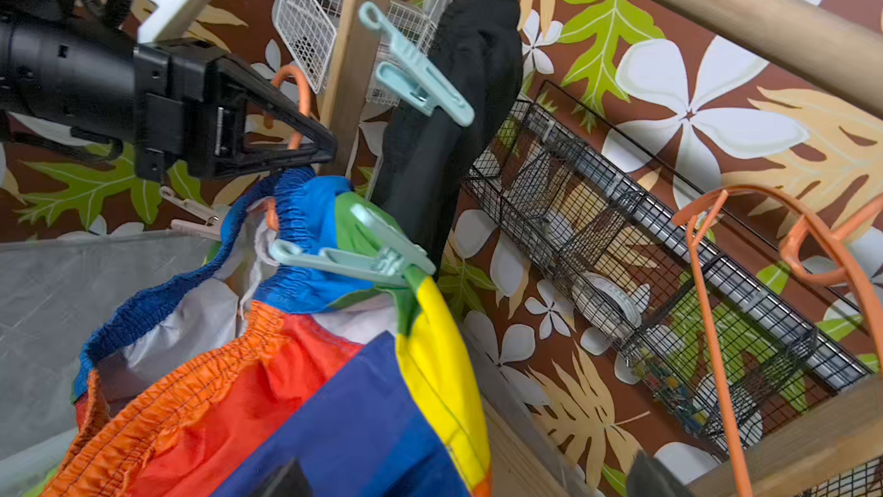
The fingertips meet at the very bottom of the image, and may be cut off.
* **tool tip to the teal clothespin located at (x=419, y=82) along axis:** 16.7 centimetres
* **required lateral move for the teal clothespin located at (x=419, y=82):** left
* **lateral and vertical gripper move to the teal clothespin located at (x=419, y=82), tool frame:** left: 2.7 centimetres; up: 8.0 centimetres
